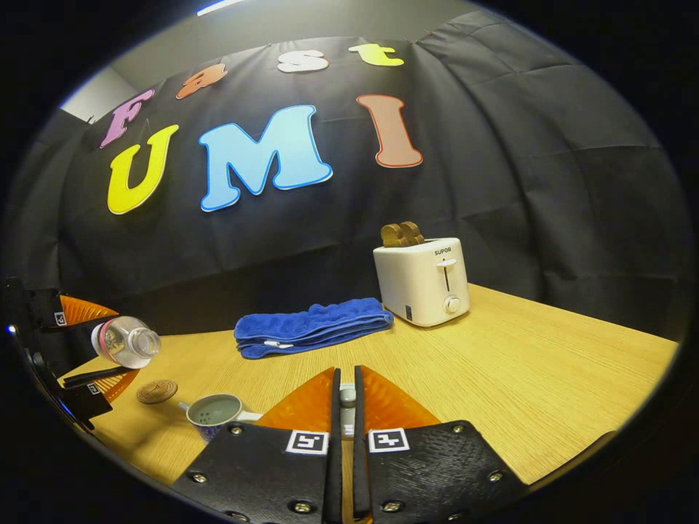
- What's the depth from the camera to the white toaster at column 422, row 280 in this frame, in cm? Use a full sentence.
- From the viewpoint of this photo, the white toaster at column 422, row 280 is 37.9 centimeters away.
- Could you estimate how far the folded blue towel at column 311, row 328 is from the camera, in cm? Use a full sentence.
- The distance from the camera to the folded blue towel at column 311, row 328 is 43.6 centimeters.
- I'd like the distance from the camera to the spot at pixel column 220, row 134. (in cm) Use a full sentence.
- The camera is separated from the spot at pixel column 220, row 134 by 55.2 centimeters.
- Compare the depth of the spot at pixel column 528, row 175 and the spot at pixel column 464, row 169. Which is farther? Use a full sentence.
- Measured from the camera, the farther of the spot at pixel column 528, row 175 and the spot at pixel column 464, row 169 is the spot at pixel column 464, row 169.
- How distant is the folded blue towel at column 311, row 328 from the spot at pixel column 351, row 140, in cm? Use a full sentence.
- Measured in 3D, the distance from the spot at pixel column 351, row 140 to the folded blue towel at column 311, row 328 is 59.3 centimeters.
